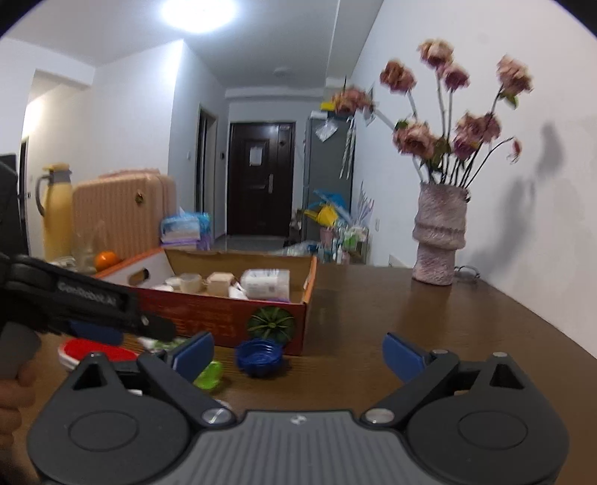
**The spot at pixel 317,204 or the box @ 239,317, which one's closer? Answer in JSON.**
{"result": "box @ 239,317"}

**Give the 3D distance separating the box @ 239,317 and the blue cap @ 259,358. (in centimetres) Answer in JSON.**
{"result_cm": 6}

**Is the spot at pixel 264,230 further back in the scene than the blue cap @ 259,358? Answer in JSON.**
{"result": true}

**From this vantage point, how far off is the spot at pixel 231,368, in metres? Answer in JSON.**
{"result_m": 0.30}

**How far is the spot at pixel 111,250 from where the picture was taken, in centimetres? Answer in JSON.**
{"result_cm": 60}

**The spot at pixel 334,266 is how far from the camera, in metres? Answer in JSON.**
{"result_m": 0.72}

